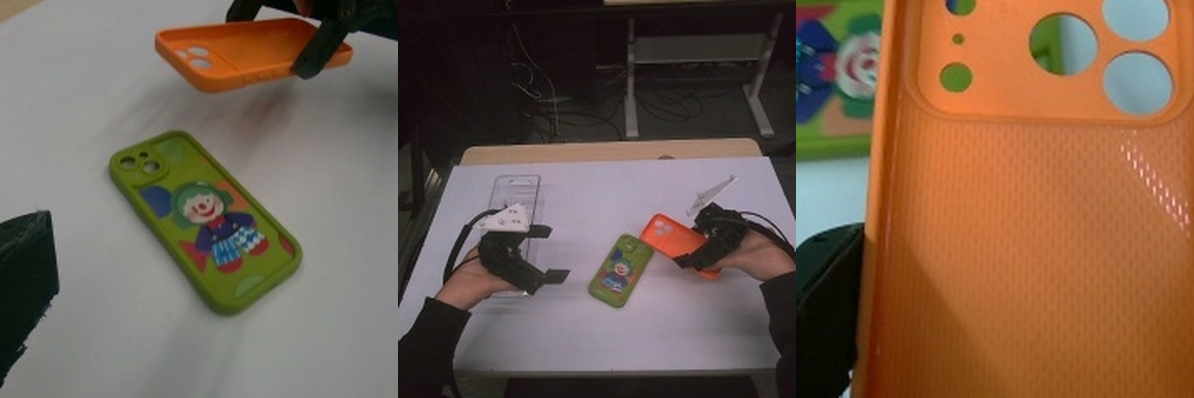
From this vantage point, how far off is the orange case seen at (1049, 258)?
The depth is 88 mm.

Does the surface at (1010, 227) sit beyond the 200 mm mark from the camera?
Nope.

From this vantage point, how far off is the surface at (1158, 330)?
I'd say 84 mm.

